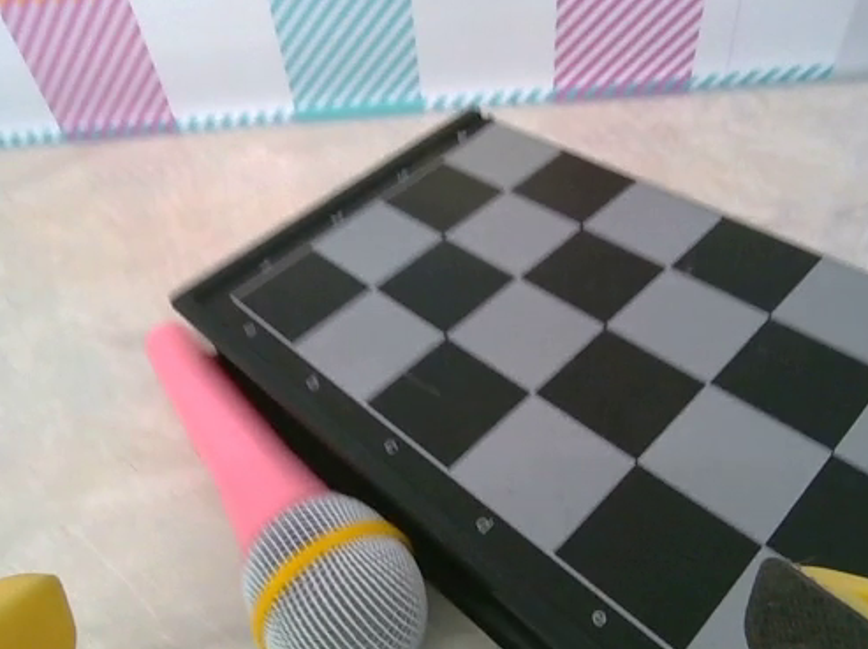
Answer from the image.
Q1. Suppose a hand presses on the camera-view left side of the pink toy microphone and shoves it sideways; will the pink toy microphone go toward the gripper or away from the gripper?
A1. toward the gripper

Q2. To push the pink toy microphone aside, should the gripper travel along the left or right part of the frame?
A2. left

